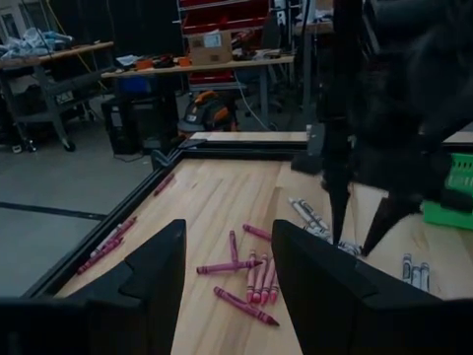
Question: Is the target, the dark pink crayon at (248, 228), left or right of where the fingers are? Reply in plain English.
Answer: Horizontally, the dark pink crayon at (248, 228) is offset from the gripper to the right.

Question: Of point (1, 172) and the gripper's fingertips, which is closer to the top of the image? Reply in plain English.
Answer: Point (1, 172) is nearer the top of the image than the gripper's fingertips.

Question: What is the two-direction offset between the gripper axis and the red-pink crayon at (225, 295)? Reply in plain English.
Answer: In the tool frame, pointing the fingers straight at the red-pink crayon at (225, 295) calls for a shift of 1.3 centimetres right and 21.5 centimetres down.

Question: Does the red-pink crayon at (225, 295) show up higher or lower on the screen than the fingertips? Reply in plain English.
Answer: In the 2D image, the red-pink crayon at (225, 295) appears lower than the fingertips.

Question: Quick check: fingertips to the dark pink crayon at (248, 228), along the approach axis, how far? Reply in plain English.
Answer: Along the gripper's pointing direction, the dark pink crayon at (248, 228) lies ahead of the fingertips by 35.9 centimetres.

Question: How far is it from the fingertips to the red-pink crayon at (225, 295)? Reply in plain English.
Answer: Measured at the fingertips, my distance to the red-pink crayon at (225, 295) is 31.3 centimetres.

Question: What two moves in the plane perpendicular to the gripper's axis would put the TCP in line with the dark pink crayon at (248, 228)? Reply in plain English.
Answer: The in-plane displacement from the gripper axis to the dark pink crayon at (248, 228) amounts to 5.7 centimetres right and 19.2 centimetres down.

